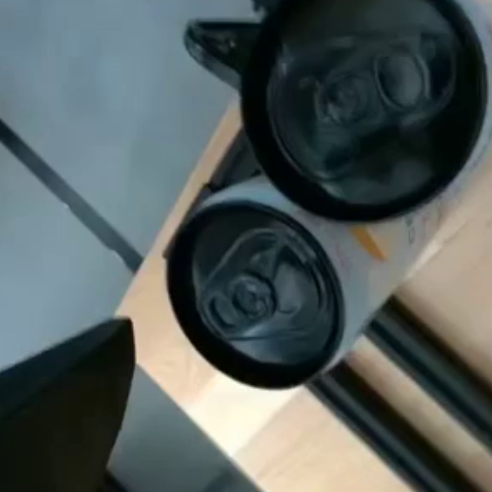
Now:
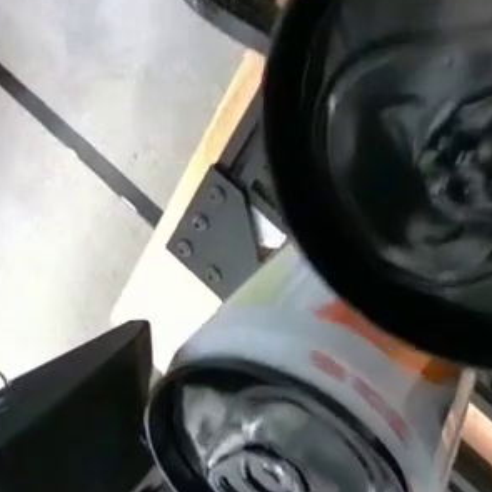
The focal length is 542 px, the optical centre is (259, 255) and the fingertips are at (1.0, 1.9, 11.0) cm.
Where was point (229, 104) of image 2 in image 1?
[212, 149]
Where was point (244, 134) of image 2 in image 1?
[229, 158]
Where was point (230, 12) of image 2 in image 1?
[224, 63]
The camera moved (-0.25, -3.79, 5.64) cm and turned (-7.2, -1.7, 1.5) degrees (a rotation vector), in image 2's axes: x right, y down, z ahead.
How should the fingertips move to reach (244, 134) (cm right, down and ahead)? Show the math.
Same point in image 1: (229, 158)
Lens distortion: small
Without the rotation = (229, 158) rotated by (7.2, 1.7, -1.5) degrees = (241, 87)
Parallax in y = 87 - 134 = -47 px
Pixels from centre = 87 - 255 = -168 px
Depth = (focal length * move down - pixels from centre * move ahead) / parallax = (542 * (-3.79) - (-168) * 5.64) / (-47) = (-2054.18 - (-947.52)) / (-47) = -1106.66 / (-47) = 23.5 cm
Right of the camera = (x - centre x) * depth / focal length = (244 - 259) * 23.5 / 542 = -0.7 cm
Down from the camera = (y - centre y) * depth / focal length = (134 - 255) * 23.5 / 542 = -5.2 cm
From the fingertips = (right, down, depth) - fingertips = (-0.7, -5.2, 23.5) - (1.0, 1.9, 11.0) = (-1.7, -7.1, 12.5) cm
Is that point where the fingertips would close? no
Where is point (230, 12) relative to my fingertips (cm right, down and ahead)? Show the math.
Same point in image 1: (224, 63)
Lens distortion: small
Without the rotation = (224, 63) rotated by (7.2, 1.7, -1.5) degrees = (232, -16)
Parallax in y = -16 - 12 = -28 px
Pixels from centre = -16 - 255 = -271 px
Depth = (focal length * move down - pixels from centre * move ahead) / parallax = (542 * (-3.79) - (-271) * 5.64) / (-28) = (-2054.18 - (-1528.44)) / (-28) = -525.74 / (-28) = 18.8 cm
Right of the camera = (x - centre x) * depth / focal length = (230 - 259) * 18.8 / 542 = -1.0 cm
Down from the camera = (y - centre y) * depth / focal length = (12 - 255) * 18.8 / 542 = -8.4 cm
From the fingertips = (right, down, depth) - fingertips = (-1.0, -8.4, 18.8) - (1.0, 1.9, 11.0) = (-2.0, -10.3, 7.8) cm
Is that point where the fingertips would close? no
